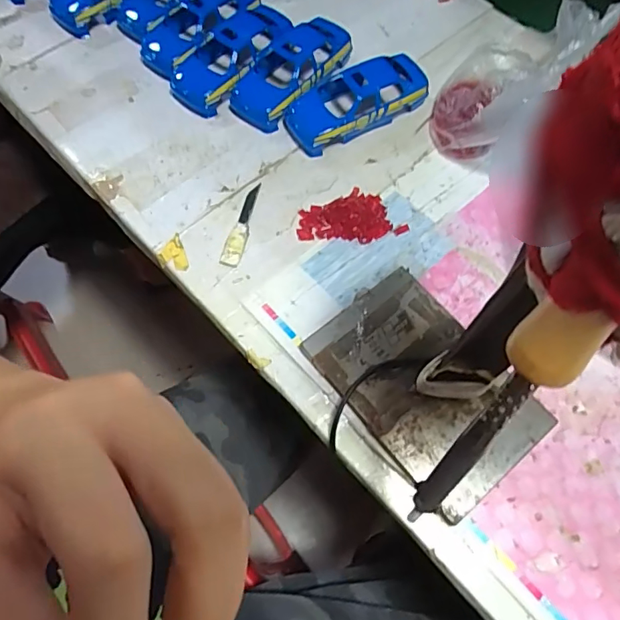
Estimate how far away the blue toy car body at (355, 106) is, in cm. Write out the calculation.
Opposite edges: (289, 134), (421, 68)
Physical size: about 12.9 cm
Apparent size = sqrt((421 - 289)^2 + (134 - 68)^2) = 148 px
Focal length: about 490 px
Distance = focal length * physical size / apparent size = 490 * 12.9 / 148 = 42.7 cm
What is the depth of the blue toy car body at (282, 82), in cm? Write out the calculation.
Opposite edges: (241, 119), (339, 25)
Physical size: about 12.3 cm
Apparent size = sqrt((339 - 241)^2 + (119 - 25)^2) = 136 px
Distance = focal length * physical size / apparent size = 490 * 12.3 / 136 = 44.3 cm
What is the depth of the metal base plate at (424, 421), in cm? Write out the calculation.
Opposite edges: (343, 309), (506, 474)
Physical size: about 15.9 cm
Apparent size = sqrt((506 - 343)^2 + (474 - 309)^2) = 232 px
Distance = focal length * physical size / apparent size = 490 * 15.9 / 232 = 33.6 cm
